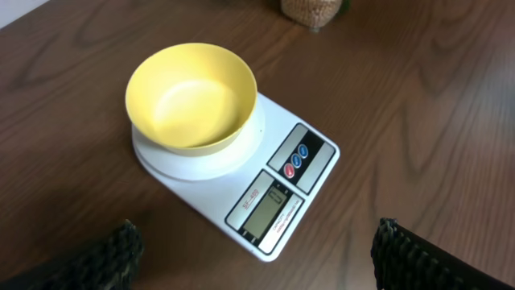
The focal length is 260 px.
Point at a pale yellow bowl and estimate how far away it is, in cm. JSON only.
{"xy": [191, 93], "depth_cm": 28.7}
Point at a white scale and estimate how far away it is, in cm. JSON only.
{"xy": [251, 184], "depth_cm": 26.9}
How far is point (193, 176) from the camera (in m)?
0.258
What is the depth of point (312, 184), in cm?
28.1
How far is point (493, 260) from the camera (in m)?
0.273
